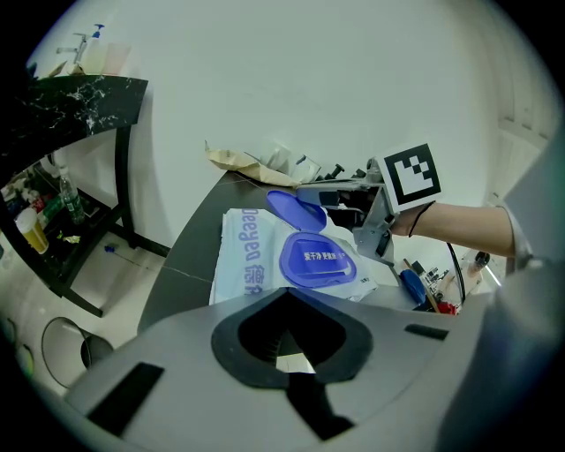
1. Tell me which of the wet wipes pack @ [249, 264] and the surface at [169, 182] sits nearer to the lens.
The wet wipes pack @ [249, 264].
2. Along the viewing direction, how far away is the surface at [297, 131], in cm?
36.8 cm.
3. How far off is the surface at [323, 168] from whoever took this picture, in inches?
17.9 in.
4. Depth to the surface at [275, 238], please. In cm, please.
12.2 cm.
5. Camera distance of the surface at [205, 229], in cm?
11.3 cm.
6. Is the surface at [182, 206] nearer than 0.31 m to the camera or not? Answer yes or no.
No.
